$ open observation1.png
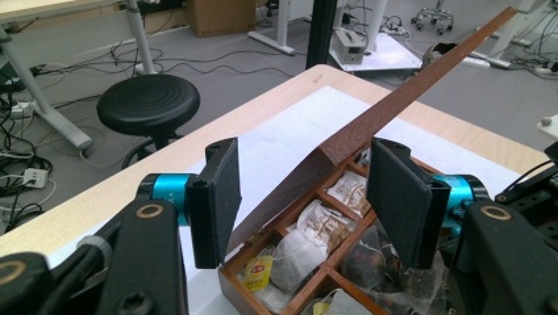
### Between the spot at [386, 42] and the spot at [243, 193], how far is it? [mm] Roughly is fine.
As the crow flies, the spot at [243, 193] to the spot at [386, 42] is 2291 mm.

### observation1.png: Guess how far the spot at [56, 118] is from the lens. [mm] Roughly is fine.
Looking through the camera, the spot at [56, 118] is about 1387 mm away.

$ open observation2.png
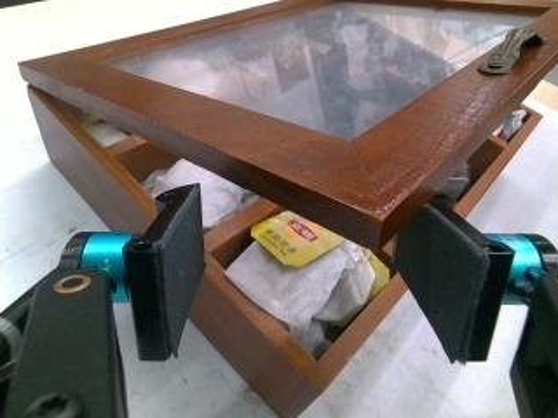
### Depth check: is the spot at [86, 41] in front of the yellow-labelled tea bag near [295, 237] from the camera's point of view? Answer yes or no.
No

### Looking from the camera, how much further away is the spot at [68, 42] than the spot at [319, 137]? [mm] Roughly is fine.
The distance from the camera to the spot at [68, 42] exceeds that to the spot at [319, 137] by 215 mm.

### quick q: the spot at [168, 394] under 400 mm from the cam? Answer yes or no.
Yes

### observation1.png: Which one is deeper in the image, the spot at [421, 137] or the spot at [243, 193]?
Of the spot at [243, 193] and the spot at [421, 137], the more remote from the camera is the spot at [421, 137].

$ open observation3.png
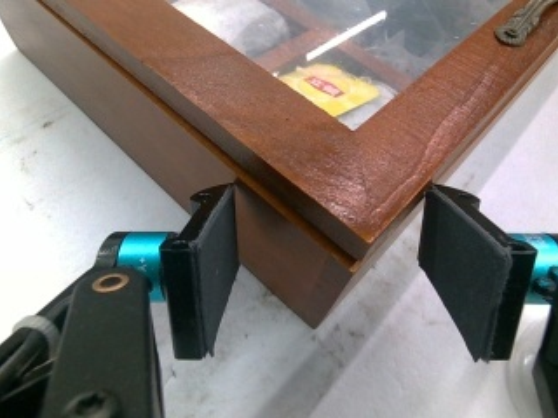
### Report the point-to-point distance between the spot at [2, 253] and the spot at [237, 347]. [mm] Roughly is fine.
A straight line from the spot at [2, 253] to the spot at [237, 347] would be 88 mm long.

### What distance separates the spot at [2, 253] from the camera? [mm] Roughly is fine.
Looking through the camera, the spot at [2, 253] is about 134 mm away.

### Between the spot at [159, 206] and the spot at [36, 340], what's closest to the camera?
The nearer to the camera, of the spot at [159, 206] and the spot at [36, 340], is the spot at [36, 340].

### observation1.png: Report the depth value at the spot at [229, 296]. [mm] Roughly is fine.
As far as I can tell, the spot at [229, 296] is 257 mm from the camera.

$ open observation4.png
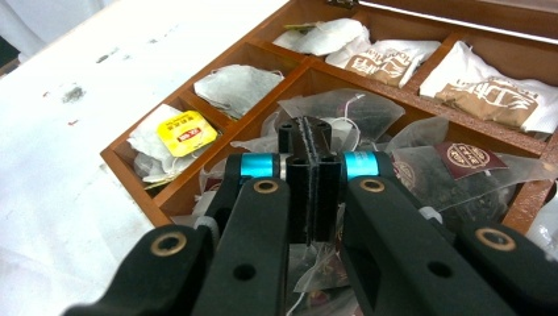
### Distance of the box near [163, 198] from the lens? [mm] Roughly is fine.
The box near [163, 198] has a depth from the camera of 145 mm.

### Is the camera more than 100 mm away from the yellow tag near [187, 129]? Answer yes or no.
Yes

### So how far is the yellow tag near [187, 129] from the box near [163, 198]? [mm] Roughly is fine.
The direct distance between the yellow tag near [187, 129] and the box near [163, 198] works out to 45 mm.

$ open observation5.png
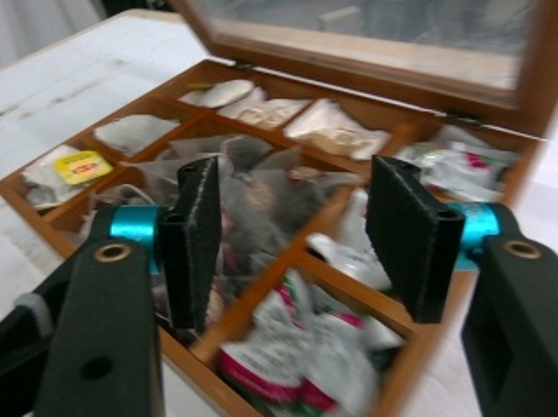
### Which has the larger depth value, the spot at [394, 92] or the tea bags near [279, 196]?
Comparing the spot at [394, 92] with the tea bags near [279, 196], the object at greater depth is the spot at [394, 92].

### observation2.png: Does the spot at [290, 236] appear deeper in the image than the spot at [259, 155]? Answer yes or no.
Yes

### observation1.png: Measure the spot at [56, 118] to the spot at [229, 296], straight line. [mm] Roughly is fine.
The real-world distance between the spot at [56, 118] and the spot at [229, 296] is approximately 1574 mm.

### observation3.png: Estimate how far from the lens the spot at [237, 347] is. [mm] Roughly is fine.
Along the camera's viewing axis, the spot at [237, 347] is 125 mm out.

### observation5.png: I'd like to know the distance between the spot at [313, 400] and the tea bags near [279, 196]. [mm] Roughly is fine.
The straight-line distance between the spot at [313, 400] and the tea bags near [279, 196] is 98 mm.

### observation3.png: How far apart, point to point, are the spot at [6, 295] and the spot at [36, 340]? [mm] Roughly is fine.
Between the spot at [6, 295] and the spot at [36, 340], the distance is 75 mm.

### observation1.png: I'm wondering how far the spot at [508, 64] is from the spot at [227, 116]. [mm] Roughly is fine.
The distance separating the spot at [227, 116] and the spot at [508, 64] is roughly 2541 mm.

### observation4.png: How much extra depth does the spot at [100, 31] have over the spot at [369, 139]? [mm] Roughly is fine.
The extra depth of the spot at [100, 31] over the spot at [369, 139] is 278 mm.

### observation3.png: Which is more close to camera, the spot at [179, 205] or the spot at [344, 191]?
In the comparison between the spot at [179, 205] and the spot at [344, 191], the closer to the camera is the spot at [344, 191].

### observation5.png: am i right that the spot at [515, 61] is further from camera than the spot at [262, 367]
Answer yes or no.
Yes

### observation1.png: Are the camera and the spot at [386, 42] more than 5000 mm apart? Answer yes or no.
No

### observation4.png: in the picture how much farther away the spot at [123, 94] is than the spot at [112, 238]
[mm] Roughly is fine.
The front-to-back separation from the spot at [112, 238] back to the spot at [123, 94] is 104 mm.

